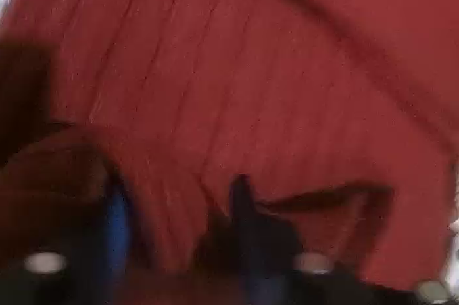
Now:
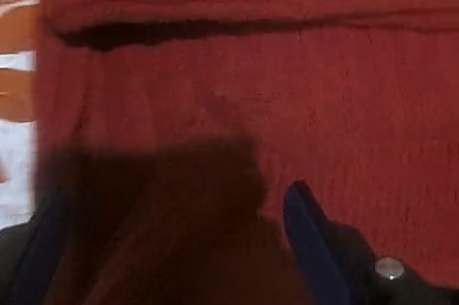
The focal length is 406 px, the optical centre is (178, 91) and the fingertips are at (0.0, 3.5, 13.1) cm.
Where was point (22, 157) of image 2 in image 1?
out of view
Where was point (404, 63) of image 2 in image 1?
[347, 85]
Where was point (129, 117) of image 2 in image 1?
out of view
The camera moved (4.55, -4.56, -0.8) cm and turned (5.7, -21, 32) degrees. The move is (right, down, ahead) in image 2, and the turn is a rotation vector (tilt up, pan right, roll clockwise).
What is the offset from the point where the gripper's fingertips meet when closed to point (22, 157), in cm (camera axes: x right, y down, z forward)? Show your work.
Same point in image 1: out of view, so can't triangulate
Estimated depth ~ 16.8 cm
Right of the camera ~ -6.9 cm
Down from the camera ~ 2.9 cm
Offset = (right, down, depth) - fingertips = (-6.9, 2.9, 16.8) - (0.0, 3.5, 13.1) = (-6.9, -0.6, 3.7) cm
Between the fingers? no
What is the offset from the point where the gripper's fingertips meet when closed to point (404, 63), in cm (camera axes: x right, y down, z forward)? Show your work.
Same point in image 1: (347, 85)
Lens distortion: too large to triangulate
Estimated depth ~ 20.4 cm
Right of the camera ~ 12.8 cm
Down from the camera ~ -1.6 cm
Offset = (right, down, depth) - fingertips = (12.8, -1.6, 20.4) - (0.0, 3.5, 13.1) = (12.8, -5.1, 7.3) cm
Between the fingers? no
